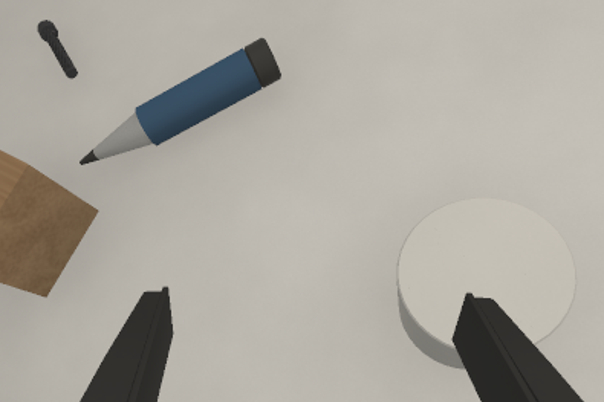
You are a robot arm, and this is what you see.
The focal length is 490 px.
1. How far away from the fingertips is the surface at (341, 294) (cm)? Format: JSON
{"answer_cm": 8.9}
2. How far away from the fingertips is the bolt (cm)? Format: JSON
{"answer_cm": 22.5}
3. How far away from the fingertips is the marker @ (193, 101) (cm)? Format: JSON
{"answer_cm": 13.9}
